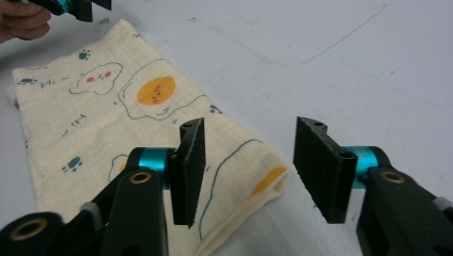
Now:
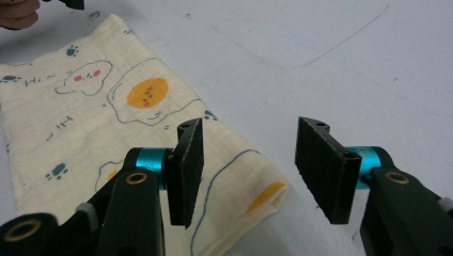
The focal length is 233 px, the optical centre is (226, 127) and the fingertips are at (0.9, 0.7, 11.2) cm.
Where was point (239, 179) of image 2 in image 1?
[244, 166]
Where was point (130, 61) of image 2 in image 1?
[139, 62]
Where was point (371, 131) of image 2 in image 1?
[369, 121]
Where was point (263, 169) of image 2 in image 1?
[266, 156]
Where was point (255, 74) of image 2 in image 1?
[258, 71]
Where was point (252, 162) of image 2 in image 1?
[256, 150]
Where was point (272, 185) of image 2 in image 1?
[275, 169]
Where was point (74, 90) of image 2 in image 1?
[86, 90]
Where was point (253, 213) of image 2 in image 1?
[258, 196]
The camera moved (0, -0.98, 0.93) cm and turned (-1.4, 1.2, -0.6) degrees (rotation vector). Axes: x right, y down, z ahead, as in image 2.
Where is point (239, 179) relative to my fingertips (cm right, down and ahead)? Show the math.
In image 1: (244, 166)
Lens distortion: small
With the camera's turn undone = (244, 166) rotated by (1.4, -1.2, 0.6) degrees = (239, 160)
Shift in y = 160 - 179 = -19 px
Pixels from centre = 160 - 127 = 33 px
Depth = (focal length * move down - pixels from centre * move ahead) / shift = (233 * (-0.98) - 33 * 0.93) / (-19) = (-228.34 - 30.69) / (-19) = -259.03 / (-19) = 13.6 cm
Right of the camera = (x - centre x) * depth / focal length = (239 - 226) * 13.6 / 233 = 0.8 cm
Down from the camera = (y - centre y) * depth / focal length = (179 - 127) * 13.6 / 233 = 3.0 cm
From the fingertips = (right, down, depth) - fingertips = (0.8, 3.0, 13.6) - (0.9, 0.7, 11.2) = (-0.1, 2.3, 2.4) cm
If I closed now, would that point be between the fingertips? no
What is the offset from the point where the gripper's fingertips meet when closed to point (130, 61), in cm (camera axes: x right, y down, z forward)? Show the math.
In image 1: (139, 62)
Lens distortion: small
With the camera's turn undone = (139, 62) rotated by (1.4, -1.2, 0.6) degrees = (133, 54)
Shift in y = 54 - 61 = -7 px, too small to triangulate
Depth ≈ 24.3 cm
Right of the camera = (x - centre x) * depth / focal length = (130 - 226) * 24.3 / 233 = -10.0 cm
Down from the camera = (y - centre y) * depth / focal length = (61 - 127) * 24.3 / 233 = -6.9 cm
From the fingertips = (right, down, depth) - fingertips = (-10.0, -6.9, 24.3) - (0.9, 0.7, 11.2) = (-10.9, -7.6, 13.1) cm
If I closed now, would that point be between the fingertips? no
